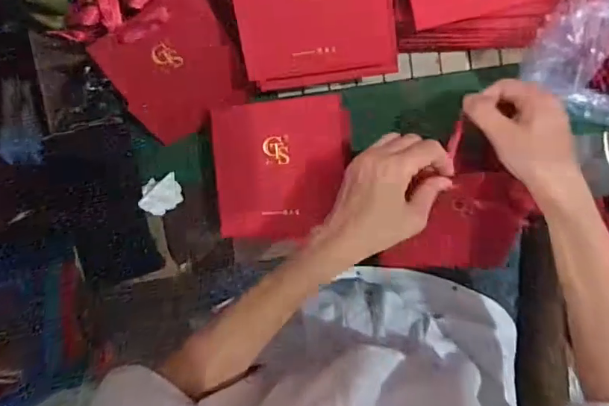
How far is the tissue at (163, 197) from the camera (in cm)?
55.4
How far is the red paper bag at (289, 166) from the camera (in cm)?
49.1
